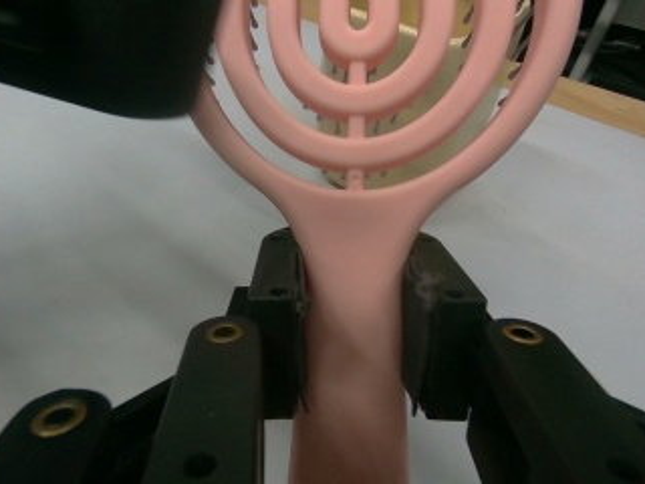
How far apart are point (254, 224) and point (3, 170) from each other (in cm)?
18.0

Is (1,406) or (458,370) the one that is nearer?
(458,370)

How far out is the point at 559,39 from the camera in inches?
2.59

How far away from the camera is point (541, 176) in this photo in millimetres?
300

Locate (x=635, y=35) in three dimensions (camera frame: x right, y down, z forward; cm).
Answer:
(105.4, -69.7, 151.2)

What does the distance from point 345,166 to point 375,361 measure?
0.034 metres

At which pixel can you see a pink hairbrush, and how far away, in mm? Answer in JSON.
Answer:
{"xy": [361, 243], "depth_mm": 74}

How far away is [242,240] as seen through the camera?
0.252 meters

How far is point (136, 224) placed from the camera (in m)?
0.256

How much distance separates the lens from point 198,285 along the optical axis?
230 mm

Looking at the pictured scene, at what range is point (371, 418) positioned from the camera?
0.078m

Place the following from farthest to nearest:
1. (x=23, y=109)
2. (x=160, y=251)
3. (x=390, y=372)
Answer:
(x=23, y=109), (x=160, y=251), (x=390, y=372)

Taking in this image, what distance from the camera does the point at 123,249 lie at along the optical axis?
0.802 ft

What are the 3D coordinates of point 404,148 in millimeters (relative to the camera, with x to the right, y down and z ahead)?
(13, -15, 69)

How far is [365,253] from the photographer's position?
0.074m

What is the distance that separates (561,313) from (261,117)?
0.214 m

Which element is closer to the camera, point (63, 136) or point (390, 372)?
point (390, 372)

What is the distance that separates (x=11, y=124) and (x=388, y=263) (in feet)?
1.177
